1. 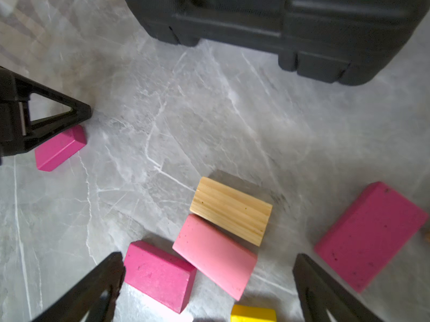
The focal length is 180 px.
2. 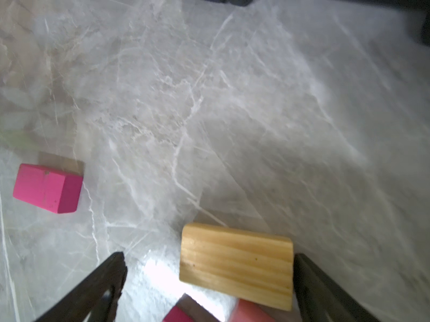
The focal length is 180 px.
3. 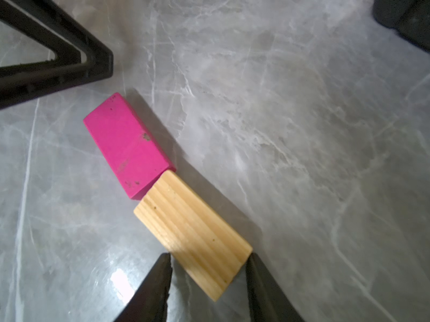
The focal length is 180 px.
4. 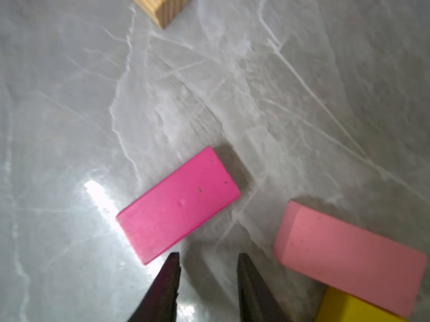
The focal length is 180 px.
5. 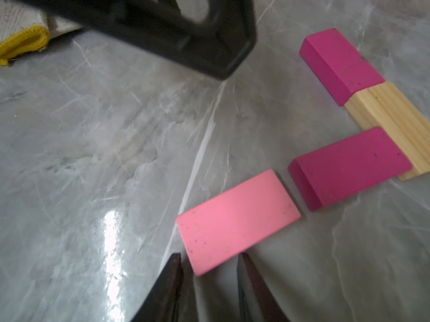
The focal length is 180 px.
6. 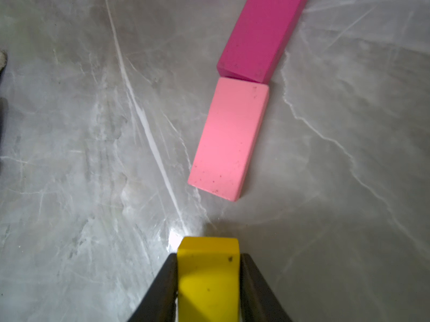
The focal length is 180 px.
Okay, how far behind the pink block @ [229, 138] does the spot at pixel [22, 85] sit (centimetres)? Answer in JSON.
{"estimate_cm": 7.5}
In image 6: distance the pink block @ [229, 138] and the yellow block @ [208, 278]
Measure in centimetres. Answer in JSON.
{"estimate_cm": 6.5}
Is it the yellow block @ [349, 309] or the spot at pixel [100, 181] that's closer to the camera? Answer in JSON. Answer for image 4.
{"estimate": "yellow block @ [349, 309]"}
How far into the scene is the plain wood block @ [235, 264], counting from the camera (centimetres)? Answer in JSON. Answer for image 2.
{"estimate_cm": 9.4}
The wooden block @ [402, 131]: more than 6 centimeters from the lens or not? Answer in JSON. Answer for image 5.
{"estimate": true}
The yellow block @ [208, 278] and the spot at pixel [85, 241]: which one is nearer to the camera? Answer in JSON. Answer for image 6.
{"estimate": "yellow block @ [208, 278]"}
